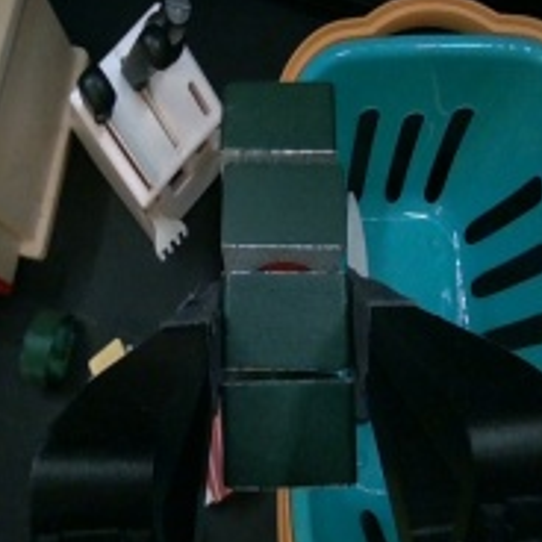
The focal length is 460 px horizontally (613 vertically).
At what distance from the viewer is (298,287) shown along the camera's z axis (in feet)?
0.413

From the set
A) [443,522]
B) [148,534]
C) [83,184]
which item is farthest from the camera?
[83,184]

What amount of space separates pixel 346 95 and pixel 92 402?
0.808 ft

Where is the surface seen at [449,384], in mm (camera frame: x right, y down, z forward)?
(32, 15, 84)

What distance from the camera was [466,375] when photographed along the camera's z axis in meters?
0.086

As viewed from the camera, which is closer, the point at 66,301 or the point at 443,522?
the point at 443,522

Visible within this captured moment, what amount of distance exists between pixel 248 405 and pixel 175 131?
0.196 m

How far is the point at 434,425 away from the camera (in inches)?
3.41

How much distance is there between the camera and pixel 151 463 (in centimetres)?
7.2

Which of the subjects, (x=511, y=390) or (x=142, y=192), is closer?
(x=511, y=390)

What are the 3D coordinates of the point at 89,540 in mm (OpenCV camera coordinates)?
(-28, 31, 71)

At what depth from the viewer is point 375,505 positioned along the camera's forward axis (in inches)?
13.01

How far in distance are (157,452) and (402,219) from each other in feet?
1.084

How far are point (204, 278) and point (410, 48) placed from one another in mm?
199

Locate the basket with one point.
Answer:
(516, 281)

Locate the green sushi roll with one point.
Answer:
(275, 222)

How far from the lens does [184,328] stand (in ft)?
0.361

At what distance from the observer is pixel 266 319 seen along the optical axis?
0.410ft

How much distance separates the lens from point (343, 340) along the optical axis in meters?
0.125
